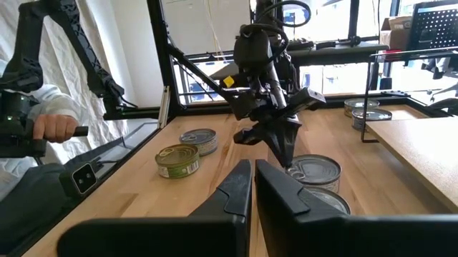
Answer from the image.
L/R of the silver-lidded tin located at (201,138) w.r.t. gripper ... Left
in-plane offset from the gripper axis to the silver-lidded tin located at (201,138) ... Left 8.6 centimetres, down 14.8 centimetres
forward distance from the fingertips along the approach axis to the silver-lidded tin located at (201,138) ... 38.9 centimetres
